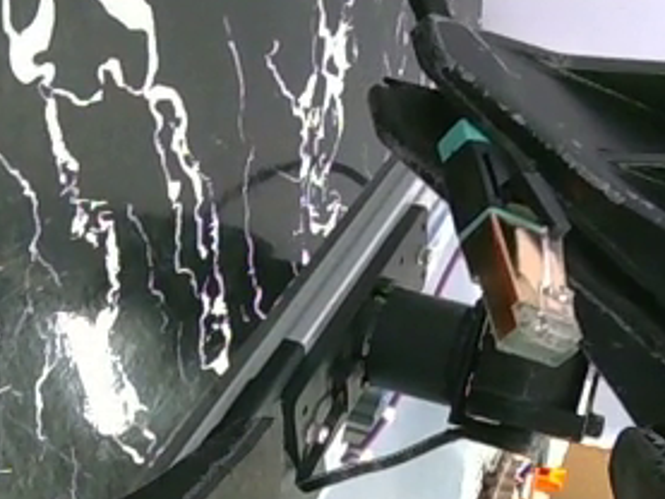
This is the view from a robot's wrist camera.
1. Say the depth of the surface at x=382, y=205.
579 mm
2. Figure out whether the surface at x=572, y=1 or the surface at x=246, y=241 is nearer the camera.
the surface at x=246, y=241
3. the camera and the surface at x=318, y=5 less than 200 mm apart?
nope
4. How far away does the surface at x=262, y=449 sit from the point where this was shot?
135 mm
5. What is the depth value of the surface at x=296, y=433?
497 mm
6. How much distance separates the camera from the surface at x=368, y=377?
561 mm
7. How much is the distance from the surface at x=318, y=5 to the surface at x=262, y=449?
332 mm
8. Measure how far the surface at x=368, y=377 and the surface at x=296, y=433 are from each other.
78 mm
